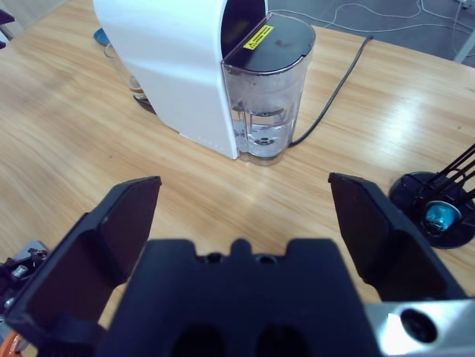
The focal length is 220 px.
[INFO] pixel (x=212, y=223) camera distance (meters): 0.320
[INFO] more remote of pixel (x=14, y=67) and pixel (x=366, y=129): pixel (x=14, y=67)
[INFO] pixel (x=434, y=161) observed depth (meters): 0.333
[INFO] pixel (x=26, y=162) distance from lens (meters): 0.410
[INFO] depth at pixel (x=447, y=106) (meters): 0.378
